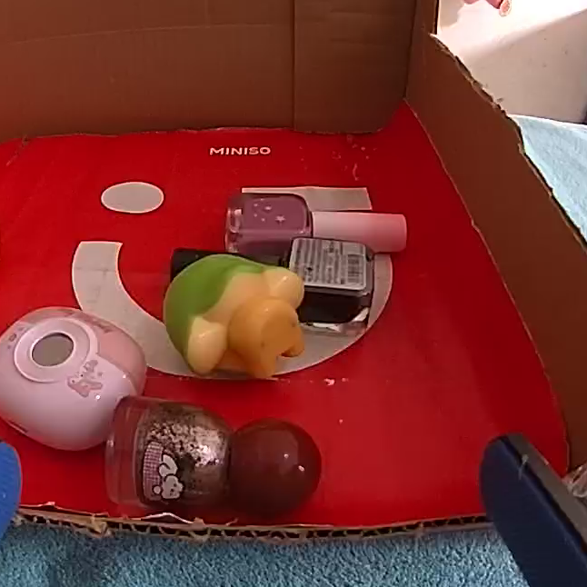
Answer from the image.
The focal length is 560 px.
the green-and-yellow toy @ (228, 309) width (cm)	4
straight-line distance the red-lined cardboard tray @ (501, 325) to the cardboard box @ (208, 17) (cm)	23
